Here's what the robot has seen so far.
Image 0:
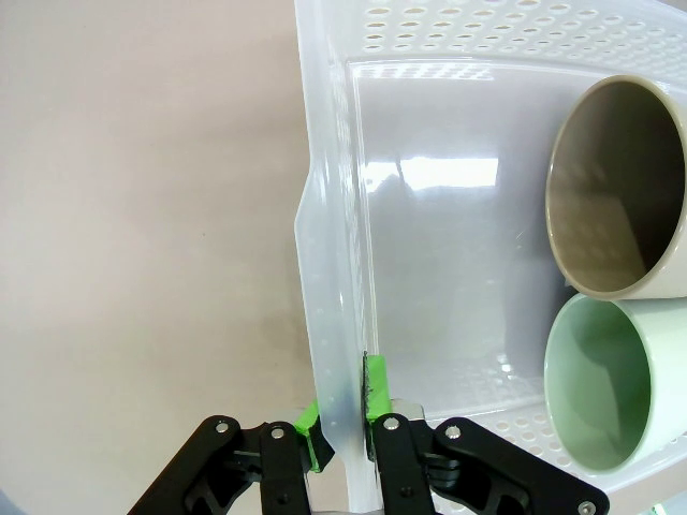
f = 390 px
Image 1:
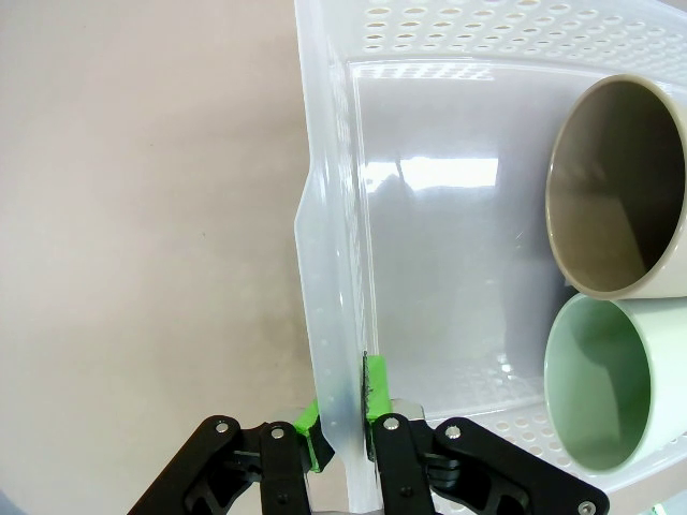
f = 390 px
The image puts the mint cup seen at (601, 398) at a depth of 15.7 cm.
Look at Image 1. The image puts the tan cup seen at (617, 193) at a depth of 15.7 cm.
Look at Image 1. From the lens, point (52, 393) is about 22.1 cm away.
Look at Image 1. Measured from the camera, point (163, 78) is 16.2 cm away.
